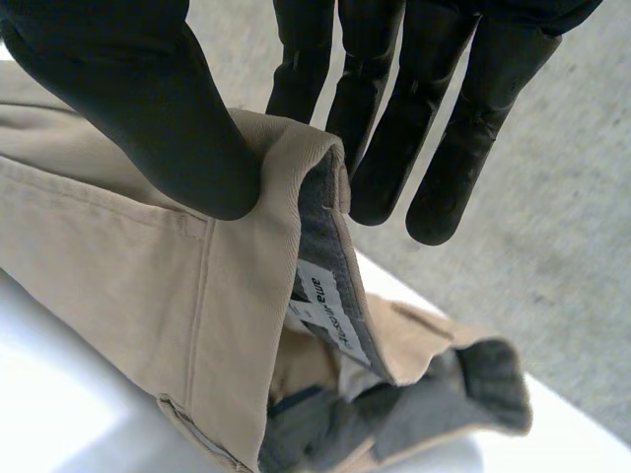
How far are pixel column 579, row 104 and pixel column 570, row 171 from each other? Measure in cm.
9.5 cm.

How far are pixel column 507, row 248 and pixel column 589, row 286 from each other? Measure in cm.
12.2 cm.

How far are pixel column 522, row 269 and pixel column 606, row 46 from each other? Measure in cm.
33.0 cm.

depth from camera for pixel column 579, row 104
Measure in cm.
54.7 cm.

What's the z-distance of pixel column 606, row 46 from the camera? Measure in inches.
20.8 in.

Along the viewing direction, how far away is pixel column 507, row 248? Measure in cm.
60.2 cm.

